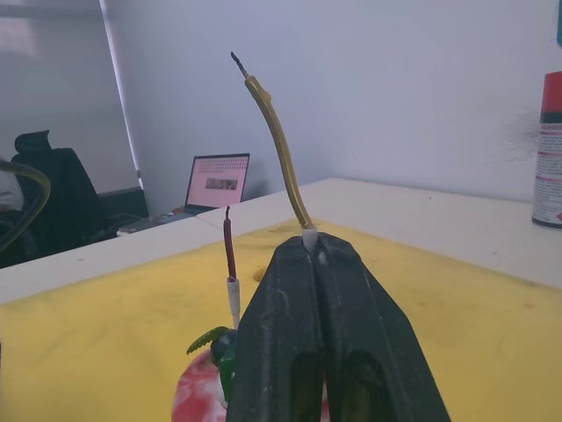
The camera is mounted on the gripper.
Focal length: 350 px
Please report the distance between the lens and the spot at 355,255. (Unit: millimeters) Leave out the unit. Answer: 81
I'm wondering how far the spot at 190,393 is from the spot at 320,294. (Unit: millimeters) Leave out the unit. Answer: 89
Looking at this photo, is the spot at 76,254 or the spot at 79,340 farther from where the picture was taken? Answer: spot at 76,254
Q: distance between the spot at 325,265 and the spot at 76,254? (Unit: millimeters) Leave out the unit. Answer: 595
